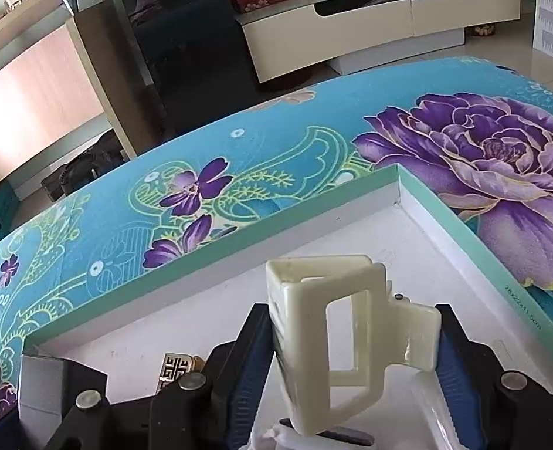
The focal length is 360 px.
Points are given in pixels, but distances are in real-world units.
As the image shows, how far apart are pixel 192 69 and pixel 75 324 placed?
1065mm

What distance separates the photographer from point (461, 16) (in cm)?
118.4

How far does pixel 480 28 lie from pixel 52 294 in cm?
184.7

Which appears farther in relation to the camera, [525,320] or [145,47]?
[145,47]

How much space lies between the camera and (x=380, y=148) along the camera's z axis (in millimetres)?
259

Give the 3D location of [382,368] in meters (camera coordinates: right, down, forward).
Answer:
(0.030, 0.043, 0.098)

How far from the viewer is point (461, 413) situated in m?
0.069

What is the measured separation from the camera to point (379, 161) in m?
0.251

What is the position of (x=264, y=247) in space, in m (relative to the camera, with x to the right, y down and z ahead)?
(-0.007, 0.013, 0.216)

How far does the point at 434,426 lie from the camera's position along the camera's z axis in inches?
4.30

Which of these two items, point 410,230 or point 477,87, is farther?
point 477,87

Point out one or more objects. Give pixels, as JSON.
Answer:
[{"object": "cream plastic clip", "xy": [336, 344]}]

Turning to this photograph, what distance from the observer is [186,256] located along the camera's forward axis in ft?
0.684

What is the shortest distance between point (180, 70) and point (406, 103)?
99.5 cm

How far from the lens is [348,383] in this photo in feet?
0.327

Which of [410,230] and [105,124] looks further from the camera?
[105,124]

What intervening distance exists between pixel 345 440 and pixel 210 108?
3.991 ft

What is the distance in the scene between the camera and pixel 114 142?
46.75 inches
